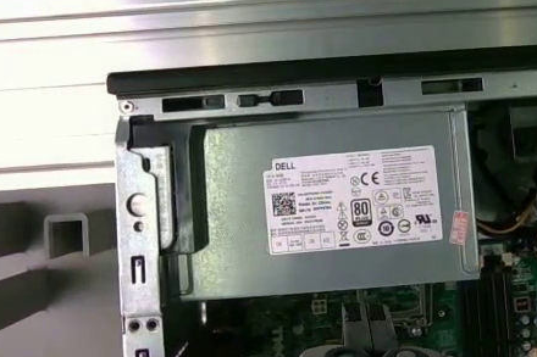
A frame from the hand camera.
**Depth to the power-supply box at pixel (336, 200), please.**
21.5 cm.

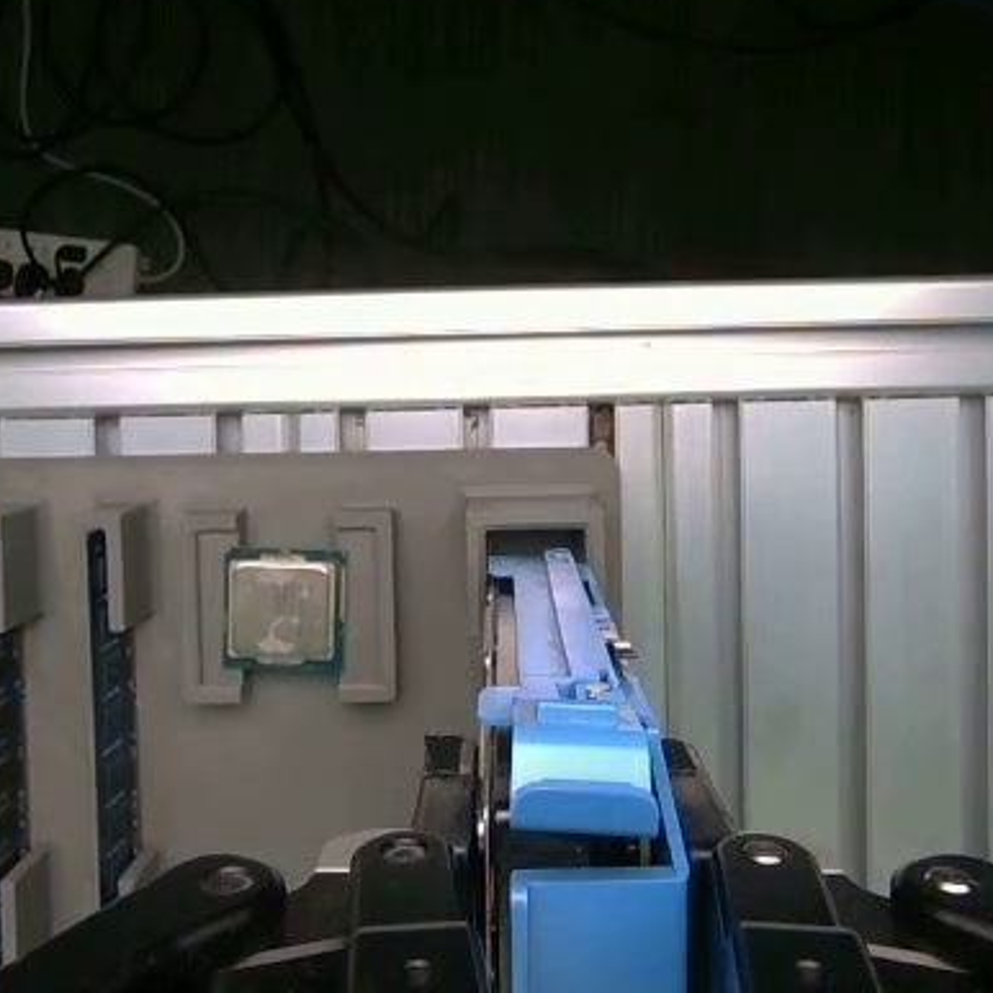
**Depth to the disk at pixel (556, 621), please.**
20.1 cm.

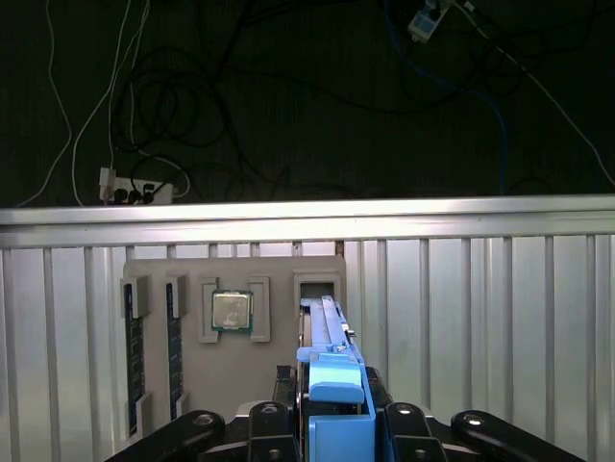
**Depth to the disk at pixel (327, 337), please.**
17.0 cm.

